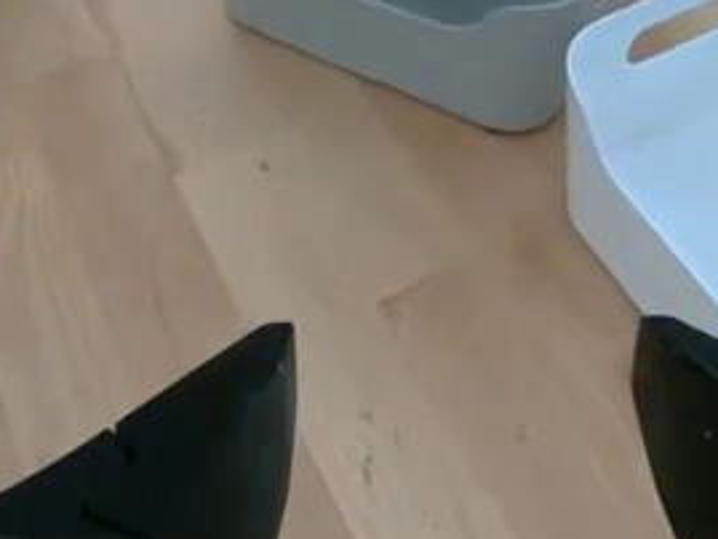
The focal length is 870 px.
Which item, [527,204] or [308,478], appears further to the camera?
[527,204]

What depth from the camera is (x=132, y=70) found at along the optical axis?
1.351 feet

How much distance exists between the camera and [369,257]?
0.35 m

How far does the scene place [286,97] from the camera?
396 mm

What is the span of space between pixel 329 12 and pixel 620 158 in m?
0.14

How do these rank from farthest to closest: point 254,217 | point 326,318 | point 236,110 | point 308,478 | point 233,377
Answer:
point 236,110
point 254,217
point 326,318
point 308,478
point 233,377

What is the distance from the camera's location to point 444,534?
29.1 centimetres

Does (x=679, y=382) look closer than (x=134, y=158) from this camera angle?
Yes

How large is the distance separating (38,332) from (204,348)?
0.07 m

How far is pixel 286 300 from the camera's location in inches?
13.42

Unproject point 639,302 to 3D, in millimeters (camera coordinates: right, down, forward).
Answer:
(104, 12, 320)

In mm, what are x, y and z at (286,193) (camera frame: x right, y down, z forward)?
(-31, -33, 367)

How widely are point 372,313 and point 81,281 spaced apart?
12.0cm

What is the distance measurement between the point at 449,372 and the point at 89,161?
0.615 feet

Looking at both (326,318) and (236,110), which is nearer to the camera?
(326,318)

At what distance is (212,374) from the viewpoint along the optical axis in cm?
8.8

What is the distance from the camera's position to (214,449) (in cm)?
7.3

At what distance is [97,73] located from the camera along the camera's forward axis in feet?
1.35

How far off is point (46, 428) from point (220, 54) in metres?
0.19

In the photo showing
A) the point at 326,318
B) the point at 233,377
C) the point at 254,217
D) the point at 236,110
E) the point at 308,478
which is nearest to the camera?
the point at 233,377

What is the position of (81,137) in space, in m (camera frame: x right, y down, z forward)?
(-0.127, -0.061, 0.392)

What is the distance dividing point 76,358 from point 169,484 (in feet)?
0.94

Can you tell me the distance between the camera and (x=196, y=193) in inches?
14.58
